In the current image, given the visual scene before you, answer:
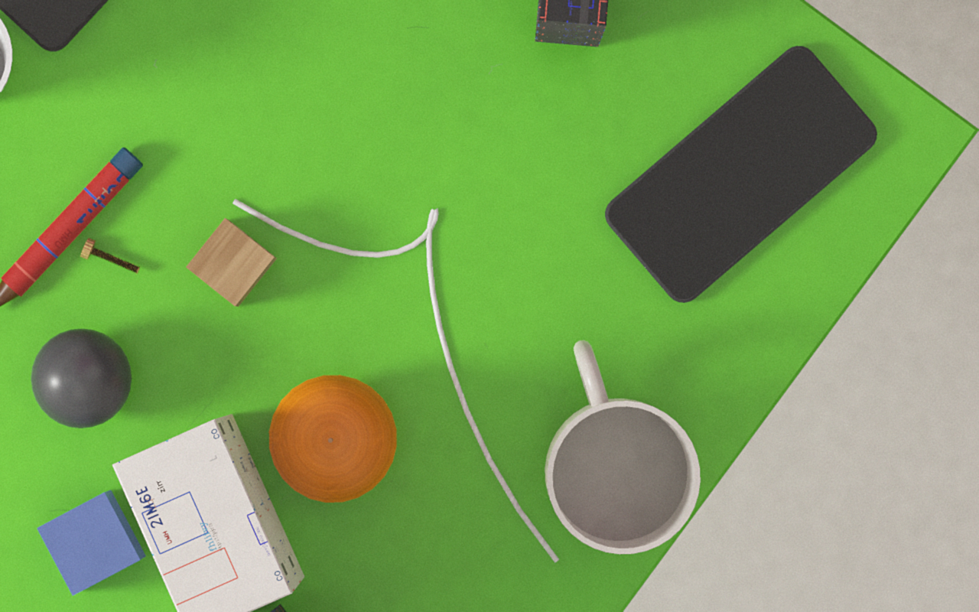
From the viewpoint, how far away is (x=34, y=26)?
8.499ft

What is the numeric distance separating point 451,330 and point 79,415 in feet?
0.719

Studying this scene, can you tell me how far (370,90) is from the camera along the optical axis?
8.525 ft

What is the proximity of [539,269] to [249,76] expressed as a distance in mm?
199

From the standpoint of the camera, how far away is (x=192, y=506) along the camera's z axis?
2.431m

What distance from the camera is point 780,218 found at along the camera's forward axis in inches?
101.96

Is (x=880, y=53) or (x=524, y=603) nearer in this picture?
(x=524, y=603)

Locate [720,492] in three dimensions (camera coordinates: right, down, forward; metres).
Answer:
(0.171, 0.138, 3.358)

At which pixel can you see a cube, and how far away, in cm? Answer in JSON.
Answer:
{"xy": [231, 262], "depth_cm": 256.2}

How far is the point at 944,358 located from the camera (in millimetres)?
3358

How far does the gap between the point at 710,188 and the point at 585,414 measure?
0.172m

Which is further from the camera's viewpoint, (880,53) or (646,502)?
(880,53)

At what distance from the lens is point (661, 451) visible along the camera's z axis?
2.593 meters

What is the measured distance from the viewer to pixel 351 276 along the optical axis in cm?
259.8

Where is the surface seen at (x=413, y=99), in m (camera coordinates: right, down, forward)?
(-0.044, -0.118, 2.598)

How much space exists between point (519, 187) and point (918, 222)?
32.21 inches

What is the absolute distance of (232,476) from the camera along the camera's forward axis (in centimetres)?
243.1

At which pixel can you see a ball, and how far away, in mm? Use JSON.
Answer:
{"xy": [81, 378], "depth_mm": 2541}
